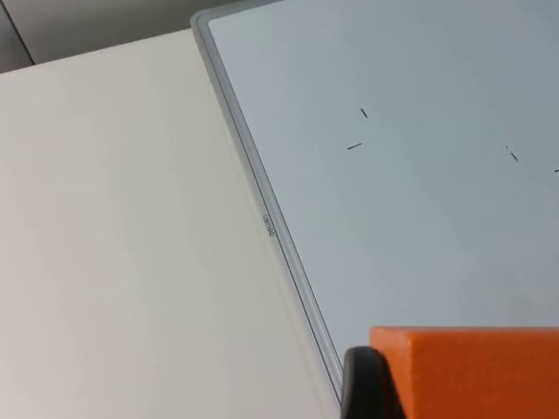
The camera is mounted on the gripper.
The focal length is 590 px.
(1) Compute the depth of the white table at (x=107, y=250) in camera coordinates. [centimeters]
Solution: 49 cm from the camera.
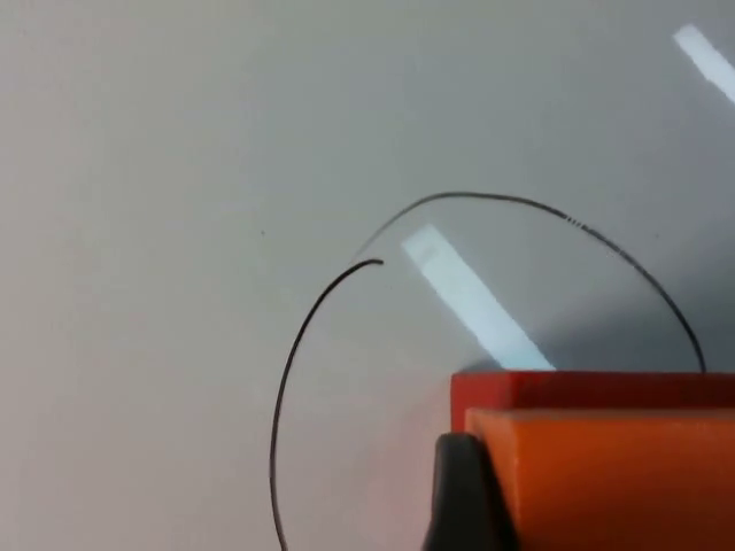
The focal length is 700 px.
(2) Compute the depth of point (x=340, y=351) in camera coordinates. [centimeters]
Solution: 19 cm from the camera.
